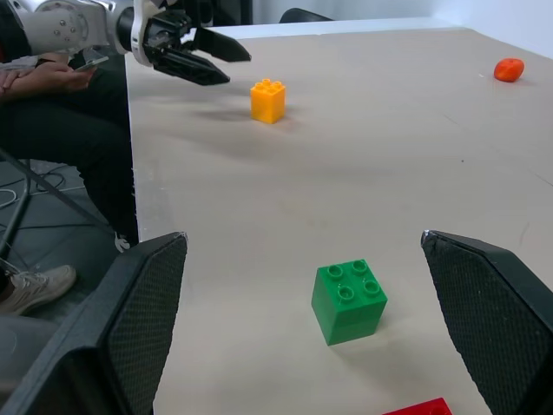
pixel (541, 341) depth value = 6.1 cm
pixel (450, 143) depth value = 37.4 cm
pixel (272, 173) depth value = 32.9 cm
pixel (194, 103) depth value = 44.2 cm
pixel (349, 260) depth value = 24.6 cm
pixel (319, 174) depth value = 32.9 cm
